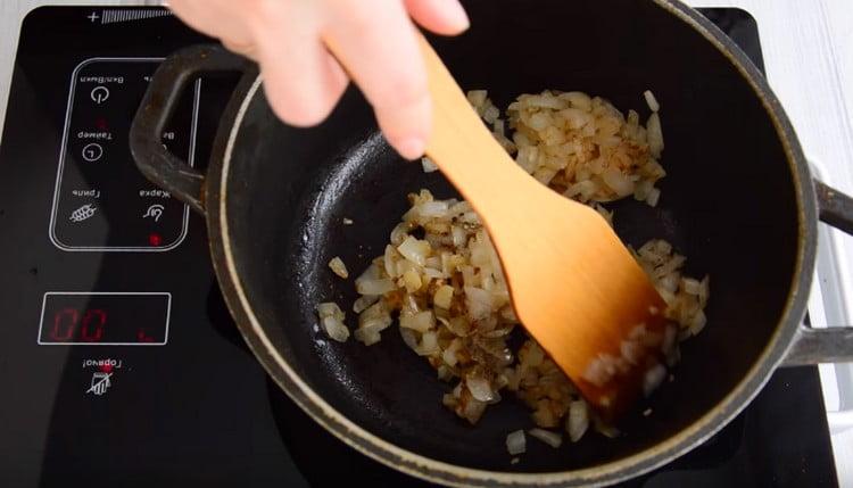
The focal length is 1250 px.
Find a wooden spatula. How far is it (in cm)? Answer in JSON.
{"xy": [553, 256], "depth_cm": 52.6}
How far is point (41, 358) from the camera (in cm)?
55.3
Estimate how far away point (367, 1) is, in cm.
37.8
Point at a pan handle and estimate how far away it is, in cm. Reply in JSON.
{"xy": [163, 113], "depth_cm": 51.2}
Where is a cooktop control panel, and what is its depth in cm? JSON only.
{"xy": [109, 163], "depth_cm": 58.8}
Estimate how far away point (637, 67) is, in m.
0.593
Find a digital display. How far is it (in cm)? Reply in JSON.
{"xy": [105, 319], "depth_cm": 55.8}
